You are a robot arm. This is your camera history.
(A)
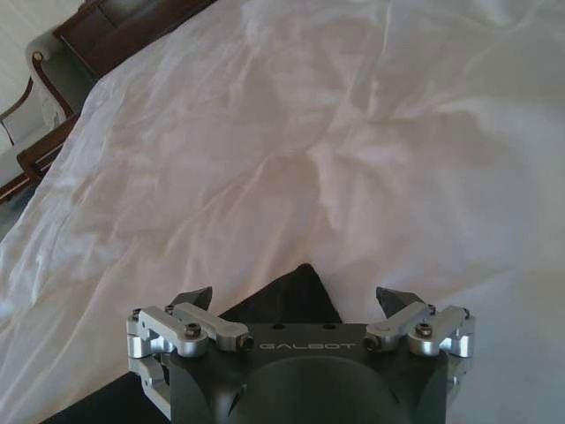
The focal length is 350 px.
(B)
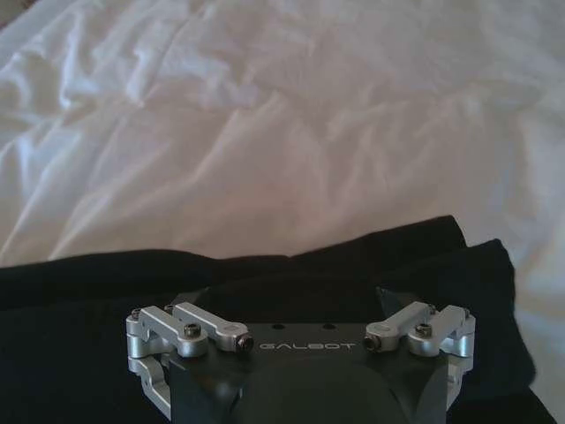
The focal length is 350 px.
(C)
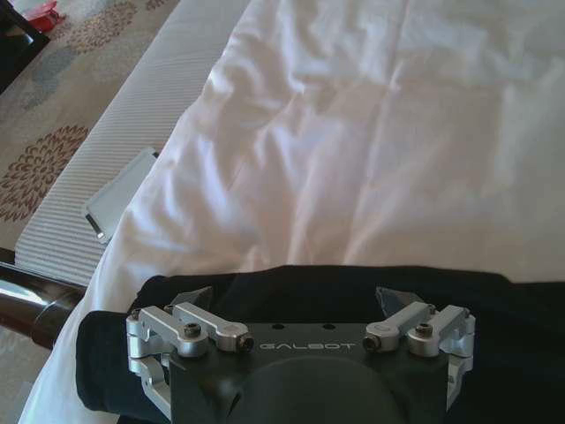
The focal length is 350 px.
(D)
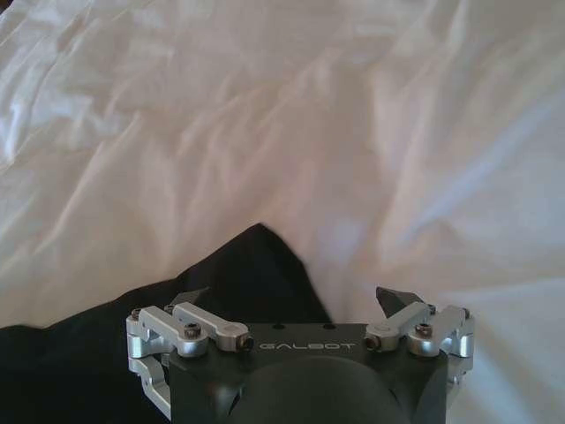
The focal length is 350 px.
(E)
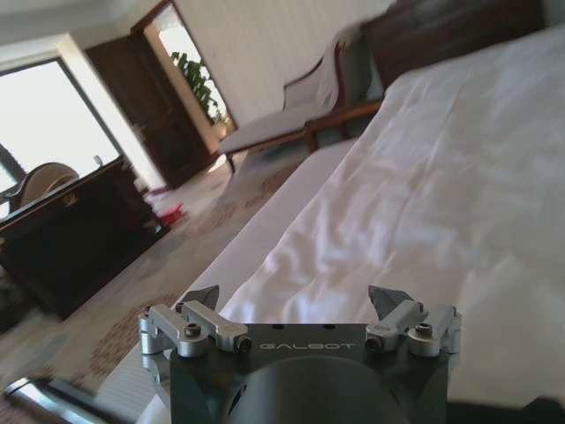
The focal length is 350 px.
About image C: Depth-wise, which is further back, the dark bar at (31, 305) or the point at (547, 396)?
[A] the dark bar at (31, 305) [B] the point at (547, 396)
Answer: A
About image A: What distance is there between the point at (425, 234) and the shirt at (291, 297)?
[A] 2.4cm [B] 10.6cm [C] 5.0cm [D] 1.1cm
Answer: B
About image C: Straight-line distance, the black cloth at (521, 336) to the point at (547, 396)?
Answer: 3.3cm
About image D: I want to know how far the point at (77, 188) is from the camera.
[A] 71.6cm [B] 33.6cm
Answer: B
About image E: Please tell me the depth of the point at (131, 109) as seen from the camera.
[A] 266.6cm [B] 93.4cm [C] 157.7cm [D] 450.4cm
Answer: D
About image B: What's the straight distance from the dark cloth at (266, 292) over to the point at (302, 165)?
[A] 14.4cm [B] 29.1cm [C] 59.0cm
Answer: A
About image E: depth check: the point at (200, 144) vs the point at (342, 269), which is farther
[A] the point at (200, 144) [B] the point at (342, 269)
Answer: A
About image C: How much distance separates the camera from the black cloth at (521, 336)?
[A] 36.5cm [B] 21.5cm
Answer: B
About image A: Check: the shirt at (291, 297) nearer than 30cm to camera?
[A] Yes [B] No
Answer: A
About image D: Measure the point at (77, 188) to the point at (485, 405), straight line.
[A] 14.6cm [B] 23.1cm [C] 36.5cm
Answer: C
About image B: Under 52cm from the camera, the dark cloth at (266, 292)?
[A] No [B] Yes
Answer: B
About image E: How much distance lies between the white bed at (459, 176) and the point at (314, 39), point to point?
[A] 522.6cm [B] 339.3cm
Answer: B
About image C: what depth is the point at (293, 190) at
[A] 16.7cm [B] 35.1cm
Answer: B
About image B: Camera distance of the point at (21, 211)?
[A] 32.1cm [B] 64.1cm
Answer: A
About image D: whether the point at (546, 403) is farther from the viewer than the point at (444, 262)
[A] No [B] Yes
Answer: A
